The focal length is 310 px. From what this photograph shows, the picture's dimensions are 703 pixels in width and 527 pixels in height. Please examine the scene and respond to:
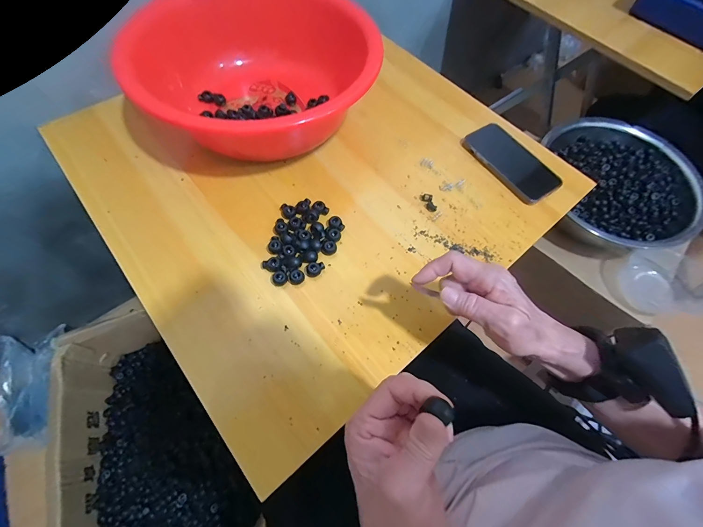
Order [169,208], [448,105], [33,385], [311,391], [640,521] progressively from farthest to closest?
1. [33,385]
2. [448,105]
3. [169,208]
4. [311,391]
5. [640,521]

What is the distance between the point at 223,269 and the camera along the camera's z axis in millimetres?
381

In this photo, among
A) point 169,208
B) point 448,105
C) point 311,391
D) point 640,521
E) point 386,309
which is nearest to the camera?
point 640,521

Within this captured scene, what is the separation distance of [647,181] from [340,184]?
67.0cm

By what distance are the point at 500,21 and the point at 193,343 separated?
1.735 m

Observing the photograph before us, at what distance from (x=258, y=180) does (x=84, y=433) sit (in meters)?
0.610

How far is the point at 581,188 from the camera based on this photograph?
0.459 meters

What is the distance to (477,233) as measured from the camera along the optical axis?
42.2 cm

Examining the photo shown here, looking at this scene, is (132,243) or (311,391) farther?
(132,243)

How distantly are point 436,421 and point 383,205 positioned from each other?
0.306 metres

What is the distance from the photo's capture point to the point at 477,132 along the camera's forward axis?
49.9 centimetres

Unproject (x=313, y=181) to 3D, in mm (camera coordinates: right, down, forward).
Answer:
(-55, -117, 447)

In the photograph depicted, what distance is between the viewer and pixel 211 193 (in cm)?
42.7

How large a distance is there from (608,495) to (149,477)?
73.1 centimetres

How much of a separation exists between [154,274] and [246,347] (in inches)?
5.87

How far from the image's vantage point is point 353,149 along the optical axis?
1.580 feet

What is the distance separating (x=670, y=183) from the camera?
2.170ft

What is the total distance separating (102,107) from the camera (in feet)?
1.576

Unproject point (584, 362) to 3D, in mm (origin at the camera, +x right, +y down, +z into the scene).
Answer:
(199, 84, 266)

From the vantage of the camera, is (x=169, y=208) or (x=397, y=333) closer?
(x=397, y=333)

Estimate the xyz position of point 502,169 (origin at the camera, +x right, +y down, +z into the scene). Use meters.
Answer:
(0.224, -0.139, 0.462)

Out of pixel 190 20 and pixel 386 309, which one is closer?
pixel 386 309

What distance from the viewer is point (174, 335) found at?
0.339 metres
